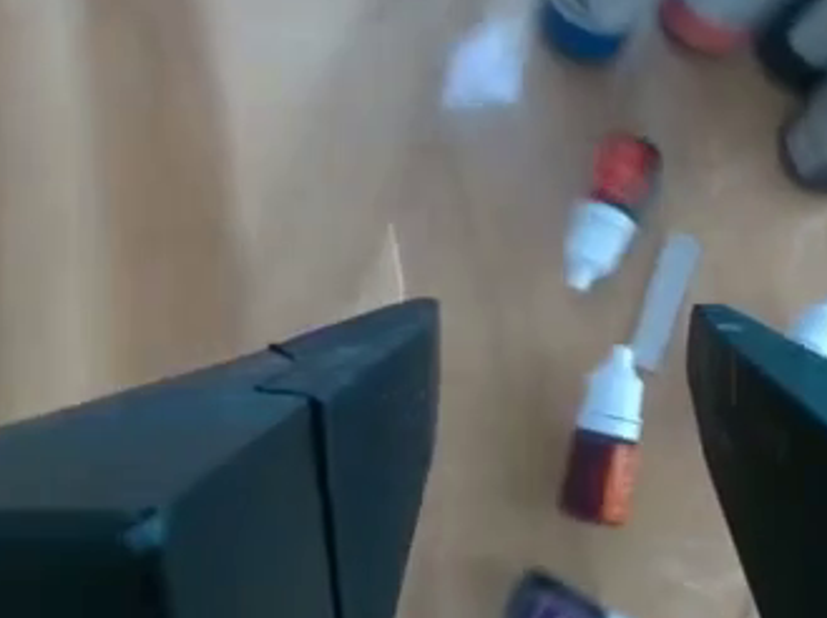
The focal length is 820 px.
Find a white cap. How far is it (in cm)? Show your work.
Location: (614, 398)
Edges: (607, 432), (628, 347)
Size in the image = sqrt((628 - 607)^2 + (432 - 347)^2) = 88 px
Physical size ≈ 2.6 cm
Depth = focal length * physical size / size in the image = 820 * 2.6 / 88 = 24.2 cm
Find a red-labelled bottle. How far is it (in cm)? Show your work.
Location: (602, 458)
Edges: (591, 520), (624, 344)
Size in the image = sqrt((624 - 591)^2 + (520 - 344)^2) = 179 px
Physical size ≈ 4.9 cm
Depth = focal length * physical size / size in the image = 820 * 4.9 / 179 = 22.4 cm
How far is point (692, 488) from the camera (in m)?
0.23
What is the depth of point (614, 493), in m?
0.23
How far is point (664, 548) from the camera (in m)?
0.23
